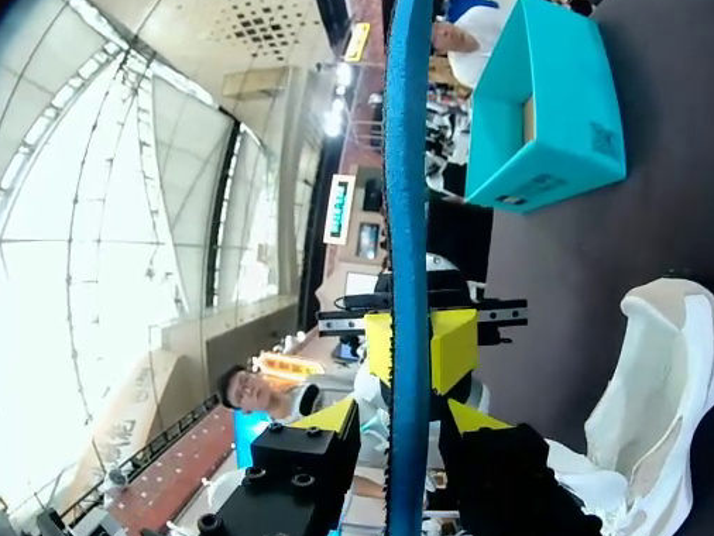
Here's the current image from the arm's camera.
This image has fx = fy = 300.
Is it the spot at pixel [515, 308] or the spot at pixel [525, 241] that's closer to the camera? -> The spot at pixel [515, 308].
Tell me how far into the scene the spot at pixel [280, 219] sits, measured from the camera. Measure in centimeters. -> ~712.8 centimetres.
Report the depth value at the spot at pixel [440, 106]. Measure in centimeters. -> ~375.4 centimetres.
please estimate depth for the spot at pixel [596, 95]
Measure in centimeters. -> ~24.0 centimetres.
